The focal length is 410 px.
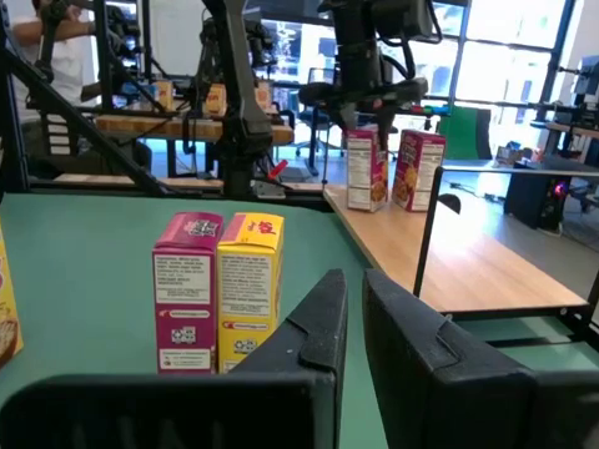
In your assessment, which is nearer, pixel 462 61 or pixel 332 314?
pixel 332 314

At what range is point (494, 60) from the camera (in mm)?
3624

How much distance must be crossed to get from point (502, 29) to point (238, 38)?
3.816m

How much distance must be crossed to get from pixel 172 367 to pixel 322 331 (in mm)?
250

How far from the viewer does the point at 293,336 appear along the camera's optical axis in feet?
0.229

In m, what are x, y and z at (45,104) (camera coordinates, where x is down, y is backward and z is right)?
(-0.195, -0.678, -0.410)

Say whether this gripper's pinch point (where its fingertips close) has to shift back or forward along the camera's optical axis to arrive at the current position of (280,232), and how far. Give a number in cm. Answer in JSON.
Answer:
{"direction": "forward", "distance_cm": 19.2}

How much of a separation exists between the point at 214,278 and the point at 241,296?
0.022m

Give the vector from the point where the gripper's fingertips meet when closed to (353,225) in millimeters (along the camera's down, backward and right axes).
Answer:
(-18, -448, 59)

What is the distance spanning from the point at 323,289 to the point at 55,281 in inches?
17.18

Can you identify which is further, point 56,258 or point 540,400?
point 56,258

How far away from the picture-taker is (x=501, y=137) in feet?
12.294

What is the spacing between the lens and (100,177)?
747mm

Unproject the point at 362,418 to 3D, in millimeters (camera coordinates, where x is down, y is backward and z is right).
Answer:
(133, -275, 44)

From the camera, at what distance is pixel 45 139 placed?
2.554 feet

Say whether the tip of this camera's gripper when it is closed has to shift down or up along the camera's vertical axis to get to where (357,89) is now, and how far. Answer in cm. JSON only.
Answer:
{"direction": "up", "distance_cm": 20.6}

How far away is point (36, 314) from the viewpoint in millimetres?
385

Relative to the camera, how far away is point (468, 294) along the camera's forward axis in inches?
15.69

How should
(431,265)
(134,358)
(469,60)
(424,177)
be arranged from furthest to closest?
(469,60) → (424,177) → (431,265) → (134,358)

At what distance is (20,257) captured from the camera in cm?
48.1

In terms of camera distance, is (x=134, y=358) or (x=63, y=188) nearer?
(x=134, y=358)

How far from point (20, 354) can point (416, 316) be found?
36.8cm

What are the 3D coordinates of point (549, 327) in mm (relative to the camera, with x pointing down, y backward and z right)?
(112, -422, 272)

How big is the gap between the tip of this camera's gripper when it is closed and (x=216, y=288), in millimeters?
181

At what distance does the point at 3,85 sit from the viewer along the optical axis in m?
0.639

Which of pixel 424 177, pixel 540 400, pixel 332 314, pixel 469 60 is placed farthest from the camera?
pixel 469 60
